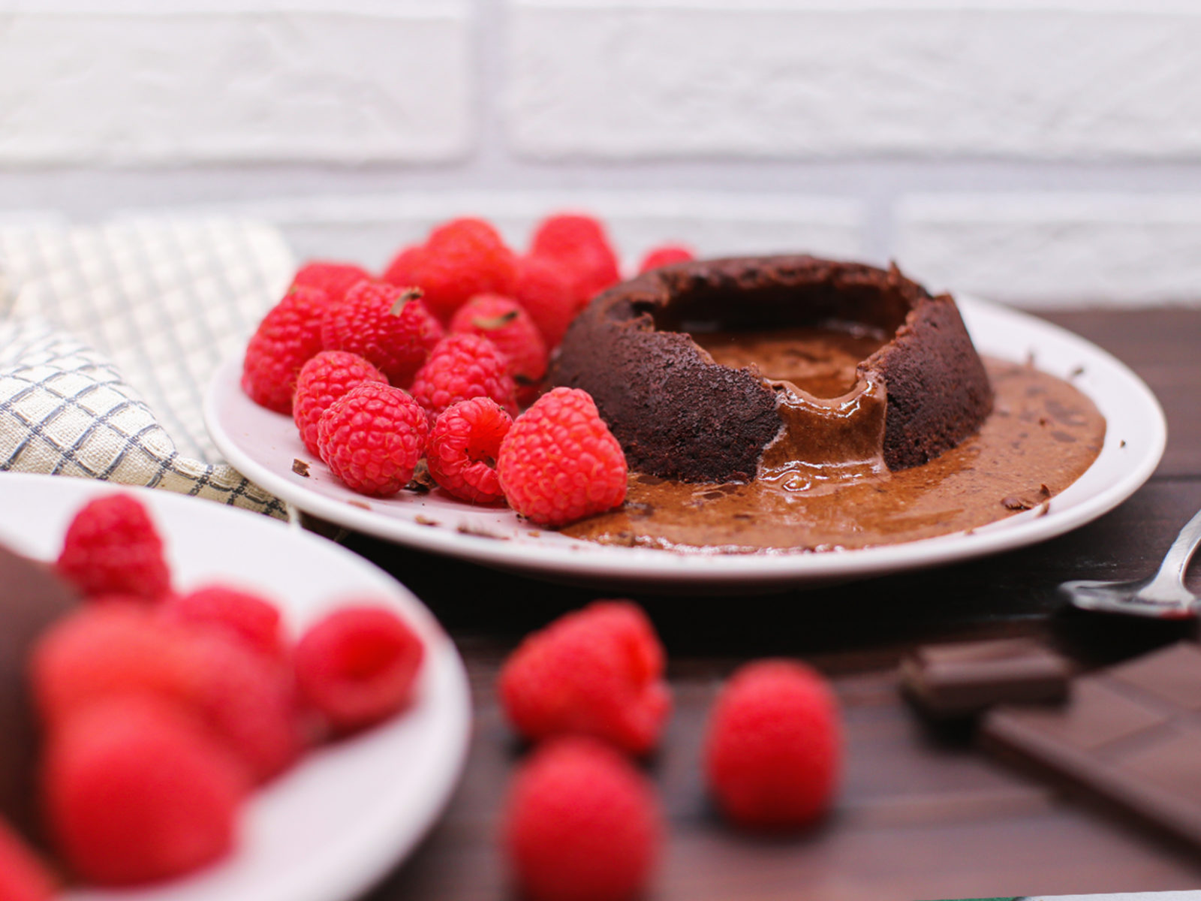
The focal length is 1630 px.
the chocolate lava cake major axis length: 85 millimeters.
gripper opening for the raspberry on plate at (139, 792): 24 millimeters.
Euclidean the chocolate lava cake at (750, 396)–the raspberry on plate at (139, 792): 153 millimeters.
the dark chocolate piece at (984, 676) length estimate: 24 millimeters.
